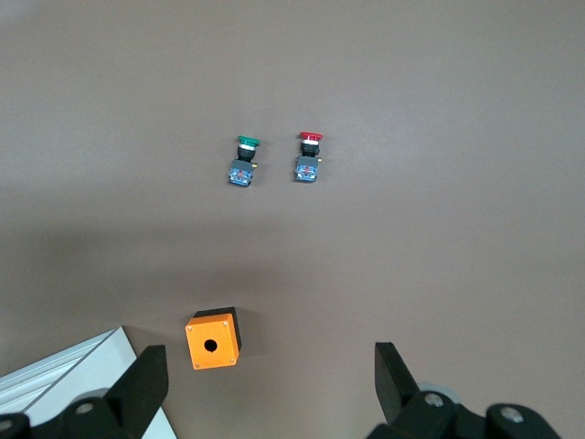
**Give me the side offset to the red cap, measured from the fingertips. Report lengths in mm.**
39 mm right

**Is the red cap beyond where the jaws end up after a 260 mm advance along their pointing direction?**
Yes

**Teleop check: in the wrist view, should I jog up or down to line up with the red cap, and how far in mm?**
147 mm up

